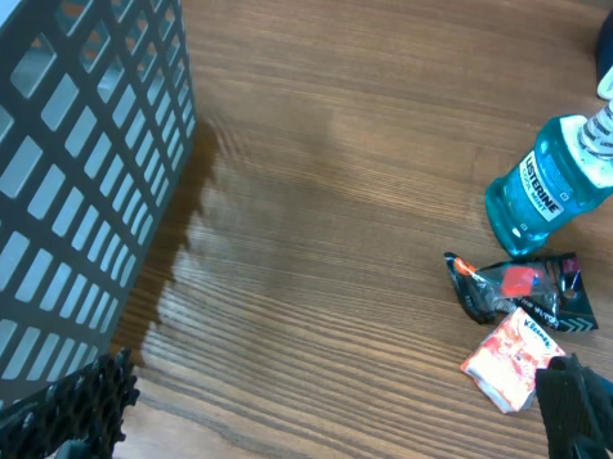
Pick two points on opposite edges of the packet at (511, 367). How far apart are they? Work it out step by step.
Actual size ≈ 7.2 cm
Edge pixels: (486, 393), (545, 334)
Size in the image = √((545 − 486)² + (393 − 334)²) = 83 px
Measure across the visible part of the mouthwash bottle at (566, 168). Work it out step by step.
Actual size ≈ 6.7 cm
Edge pixels: (537, 139), (600, 202)
Size in the image = √((600 − 537)² + (202 − 139)²) = 89 px
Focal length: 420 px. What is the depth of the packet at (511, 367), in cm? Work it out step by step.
Depth = focal length × actual size / size in the image = 420 × 7.2 / 83 = 36.4 cm
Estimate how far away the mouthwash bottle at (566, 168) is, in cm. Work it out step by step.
Depth = focal length × actual size / size in the image = 420 × 6.7 / 89 = 31.6 cm
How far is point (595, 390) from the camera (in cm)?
7.6
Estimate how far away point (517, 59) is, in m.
0.522
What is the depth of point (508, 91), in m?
0.499
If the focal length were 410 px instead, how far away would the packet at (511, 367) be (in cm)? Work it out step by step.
Depth = focal length × actual size / size in the image = 410 × 7.2 / 83 = 35.6 cm
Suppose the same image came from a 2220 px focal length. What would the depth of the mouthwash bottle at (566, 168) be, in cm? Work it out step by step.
Depth = focal length × actual size / size in the image = 2220 × 6.7 / 89 = 167.1 cm
